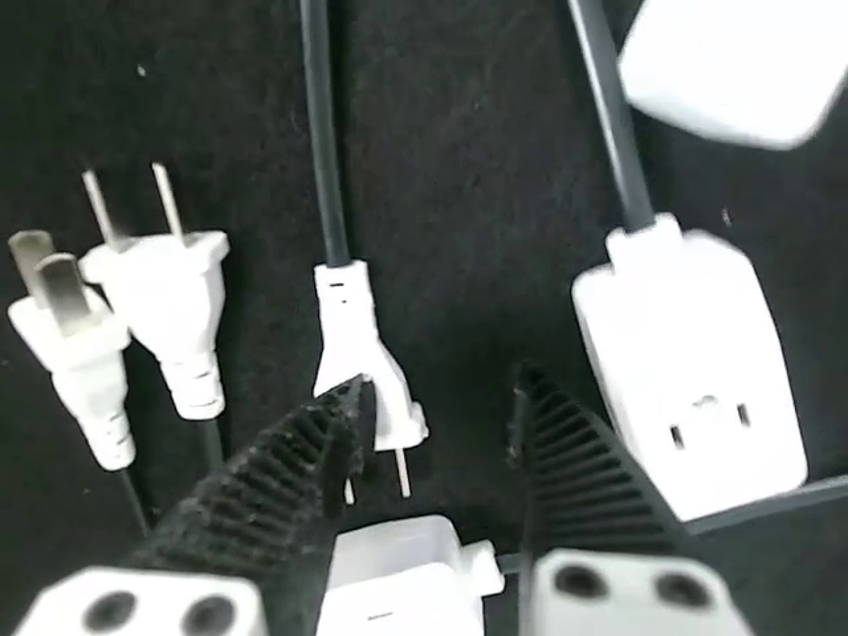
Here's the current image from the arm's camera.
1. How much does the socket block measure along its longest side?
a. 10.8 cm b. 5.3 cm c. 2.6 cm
b
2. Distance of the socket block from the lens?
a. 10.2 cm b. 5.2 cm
a
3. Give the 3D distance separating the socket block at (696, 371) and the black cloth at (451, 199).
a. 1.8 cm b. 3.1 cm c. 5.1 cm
c
